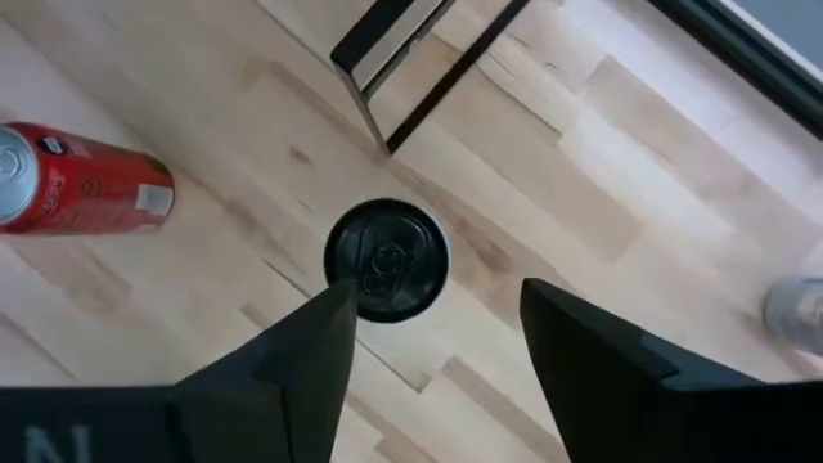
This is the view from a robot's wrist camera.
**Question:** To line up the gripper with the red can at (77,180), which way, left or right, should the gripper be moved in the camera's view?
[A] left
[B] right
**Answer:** A

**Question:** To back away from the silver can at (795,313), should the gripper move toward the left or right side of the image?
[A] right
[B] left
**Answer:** B

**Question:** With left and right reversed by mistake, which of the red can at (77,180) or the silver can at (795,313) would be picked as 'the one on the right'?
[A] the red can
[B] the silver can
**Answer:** A

